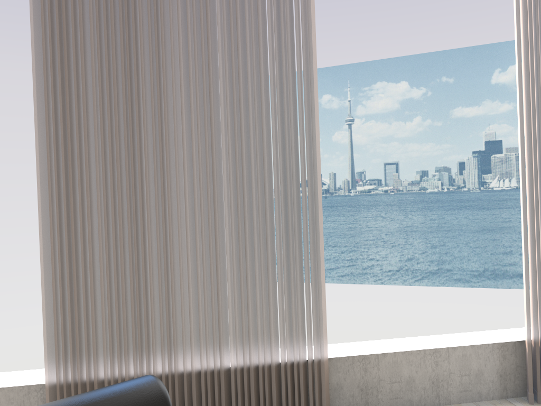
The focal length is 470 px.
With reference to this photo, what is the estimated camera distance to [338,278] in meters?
31.8

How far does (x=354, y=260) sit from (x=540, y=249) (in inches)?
1171

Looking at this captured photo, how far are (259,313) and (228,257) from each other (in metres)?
0.26

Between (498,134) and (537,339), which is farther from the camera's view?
(498,134)

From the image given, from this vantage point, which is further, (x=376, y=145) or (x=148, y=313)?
(x=376, y=145)

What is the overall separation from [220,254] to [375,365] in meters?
0.86

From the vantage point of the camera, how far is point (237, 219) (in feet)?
6.33

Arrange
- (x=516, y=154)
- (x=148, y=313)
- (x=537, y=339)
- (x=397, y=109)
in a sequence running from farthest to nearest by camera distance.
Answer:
(x=397, y=109), (x=516, y=154), (x=537, y=339), (x=148, y=313)

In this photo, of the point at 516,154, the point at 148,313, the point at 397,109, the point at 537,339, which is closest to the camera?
the point at 148,313

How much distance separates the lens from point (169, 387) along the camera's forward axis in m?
1.86

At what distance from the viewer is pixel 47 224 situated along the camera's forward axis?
71.3 inches

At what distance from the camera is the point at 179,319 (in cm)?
189

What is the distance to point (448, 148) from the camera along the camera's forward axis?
95.3 feet

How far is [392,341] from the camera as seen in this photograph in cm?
223

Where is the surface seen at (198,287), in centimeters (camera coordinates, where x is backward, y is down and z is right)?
(-187, 34, -29)

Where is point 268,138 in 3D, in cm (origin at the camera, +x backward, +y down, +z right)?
(-194, -27, -1)

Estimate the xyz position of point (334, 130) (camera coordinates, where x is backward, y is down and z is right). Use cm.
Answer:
(-3168, -488, 431)

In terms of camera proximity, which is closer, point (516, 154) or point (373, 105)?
point (516, 154)

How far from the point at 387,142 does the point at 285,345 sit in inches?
1172

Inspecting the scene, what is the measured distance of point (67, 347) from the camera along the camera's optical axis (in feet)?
5.96

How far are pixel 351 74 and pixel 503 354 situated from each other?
30.7 meters

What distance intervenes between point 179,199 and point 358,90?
30693 mm

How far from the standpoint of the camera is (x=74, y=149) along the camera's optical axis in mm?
1817
